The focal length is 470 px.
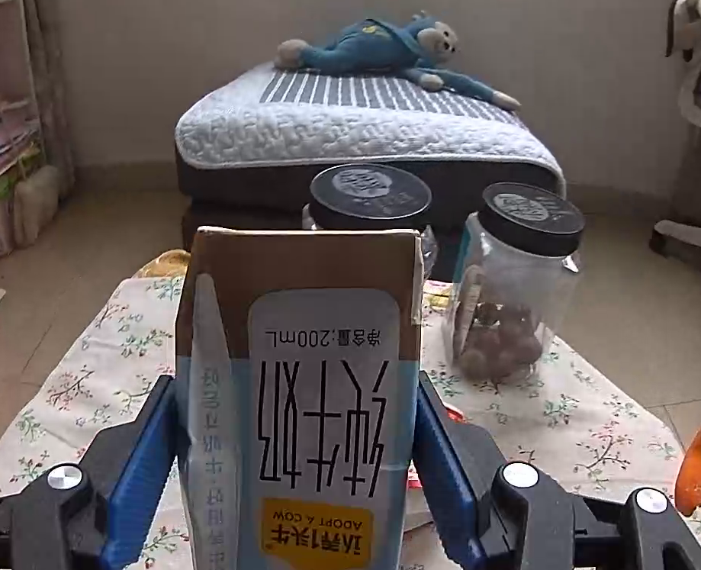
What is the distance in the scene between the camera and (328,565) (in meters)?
0.092

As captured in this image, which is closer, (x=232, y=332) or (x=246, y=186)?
(x=232, y=332)

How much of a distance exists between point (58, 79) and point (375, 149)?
1000mm

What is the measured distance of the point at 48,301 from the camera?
0.842 metres

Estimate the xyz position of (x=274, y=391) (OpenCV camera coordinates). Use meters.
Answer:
(-0.016, 0.022, 0.096)

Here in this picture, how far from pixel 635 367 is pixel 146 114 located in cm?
133.5

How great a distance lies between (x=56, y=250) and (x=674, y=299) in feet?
5.143

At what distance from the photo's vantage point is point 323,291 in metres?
0.098

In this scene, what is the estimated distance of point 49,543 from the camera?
0.053 meters

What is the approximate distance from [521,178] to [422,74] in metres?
0.336

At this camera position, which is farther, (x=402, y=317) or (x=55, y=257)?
(x=55, y=257)

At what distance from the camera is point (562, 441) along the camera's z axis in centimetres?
36.9

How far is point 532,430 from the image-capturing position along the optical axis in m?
0.378

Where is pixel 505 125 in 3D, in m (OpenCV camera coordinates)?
(0.238, -0.235, 0.655)

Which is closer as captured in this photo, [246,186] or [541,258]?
[541,258]

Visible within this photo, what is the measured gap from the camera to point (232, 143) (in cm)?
62.3

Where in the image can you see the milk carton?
(303, 451)

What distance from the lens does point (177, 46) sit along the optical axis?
3.409ft
